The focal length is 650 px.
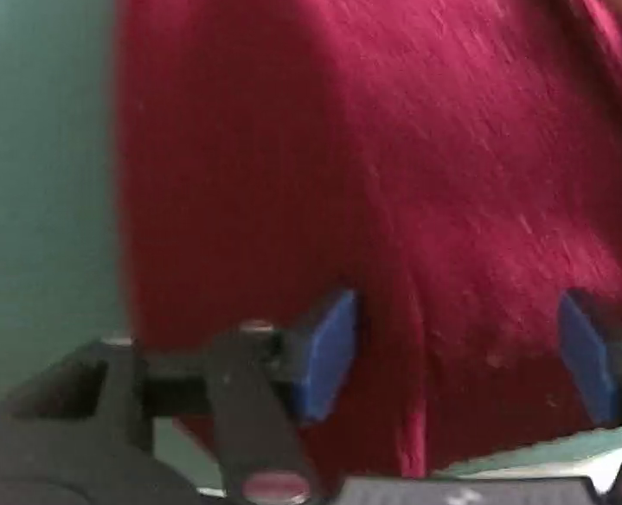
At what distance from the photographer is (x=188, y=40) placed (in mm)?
203

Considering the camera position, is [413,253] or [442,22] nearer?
[413,253]

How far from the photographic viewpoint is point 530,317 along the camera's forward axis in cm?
17.4

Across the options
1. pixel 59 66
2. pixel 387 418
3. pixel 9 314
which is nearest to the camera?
pixel 387 418

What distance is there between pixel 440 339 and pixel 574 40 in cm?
12.5

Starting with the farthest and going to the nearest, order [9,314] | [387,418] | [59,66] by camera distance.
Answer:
[59,66]
[9,314]
[387,418]

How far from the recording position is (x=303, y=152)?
188 mm

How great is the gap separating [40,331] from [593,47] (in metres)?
0.209

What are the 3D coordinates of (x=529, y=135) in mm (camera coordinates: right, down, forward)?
(70, -37, 198)

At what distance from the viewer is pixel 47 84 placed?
0.220 m

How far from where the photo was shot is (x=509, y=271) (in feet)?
0.591

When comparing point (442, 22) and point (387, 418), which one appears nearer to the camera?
point (387, 418)

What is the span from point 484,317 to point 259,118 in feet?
0.287

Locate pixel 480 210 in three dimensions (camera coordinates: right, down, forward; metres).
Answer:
(0.050, -0.012, 0.188)

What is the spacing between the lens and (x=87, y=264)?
19.3 cm

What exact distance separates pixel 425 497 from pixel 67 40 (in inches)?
8.71

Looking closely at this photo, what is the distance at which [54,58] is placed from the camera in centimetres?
22.5

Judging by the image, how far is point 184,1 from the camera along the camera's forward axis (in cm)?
20.8

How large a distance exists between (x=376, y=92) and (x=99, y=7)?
0.392 feet

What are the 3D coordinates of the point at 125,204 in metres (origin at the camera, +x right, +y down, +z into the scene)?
(-0.056, -0.013, 0.188)

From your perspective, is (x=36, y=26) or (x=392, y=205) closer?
(x=392, y=205)

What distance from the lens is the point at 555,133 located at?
199mm

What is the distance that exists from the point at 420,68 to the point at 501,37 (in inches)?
1.38
